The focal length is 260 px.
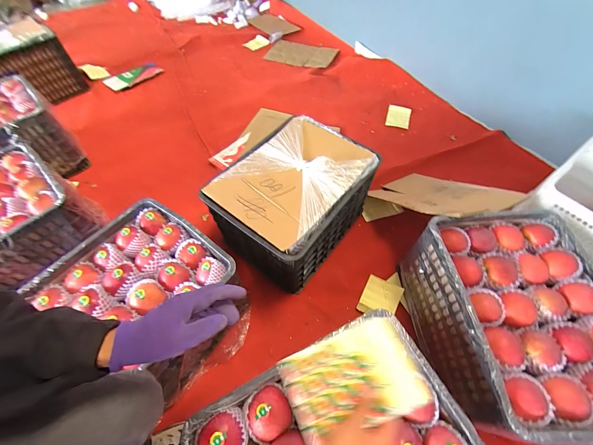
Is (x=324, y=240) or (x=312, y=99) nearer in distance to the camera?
(x=324, y=240)

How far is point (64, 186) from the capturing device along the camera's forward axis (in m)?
0.836

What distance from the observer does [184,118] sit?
141.1cm

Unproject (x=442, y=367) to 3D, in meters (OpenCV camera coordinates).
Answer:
(0.416, 0.413, 0.755)

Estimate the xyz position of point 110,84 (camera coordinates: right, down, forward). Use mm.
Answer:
(-1073, -794, 1528)

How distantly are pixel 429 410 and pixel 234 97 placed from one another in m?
1.577

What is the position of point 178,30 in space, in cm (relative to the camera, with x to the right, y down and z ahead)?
(-80.2, -130.6, 180.5)

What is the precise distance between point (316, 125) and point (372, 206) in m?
0.412

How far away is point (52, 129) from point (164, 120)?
50.4 centimetres

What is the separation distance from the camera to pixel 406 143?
1348mm

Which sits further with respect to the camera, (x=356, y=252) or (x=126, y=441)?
(x=356, y=252)

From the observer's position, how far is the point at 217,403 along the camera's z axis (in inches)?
20.24

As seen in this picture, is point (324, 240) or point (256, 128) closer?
point (324, 240)

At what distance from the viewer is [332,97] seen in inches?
59.06

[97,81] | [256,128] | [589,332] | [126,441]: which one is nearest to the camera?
[126,441]

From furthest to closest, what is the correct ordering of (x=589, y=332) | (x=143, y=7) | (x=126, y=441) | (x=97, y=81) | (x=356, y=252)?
(x=143, y=7) → (x=97, y=81) → (x=356, y=252) → (x=589, y=332) → (x=126, y=441)

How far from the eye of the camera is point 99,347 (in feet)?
1.010

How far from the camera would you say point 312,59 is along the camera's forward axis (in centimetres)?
179.9

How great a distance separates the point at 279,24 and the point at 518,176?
5.802 ft

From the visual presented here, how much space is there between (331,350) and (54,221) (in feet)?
2.901

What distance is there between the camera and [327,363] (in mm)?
381

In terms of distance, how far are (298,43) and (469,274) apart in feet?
6.134

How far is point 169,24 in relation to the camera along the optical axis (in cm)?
182.0
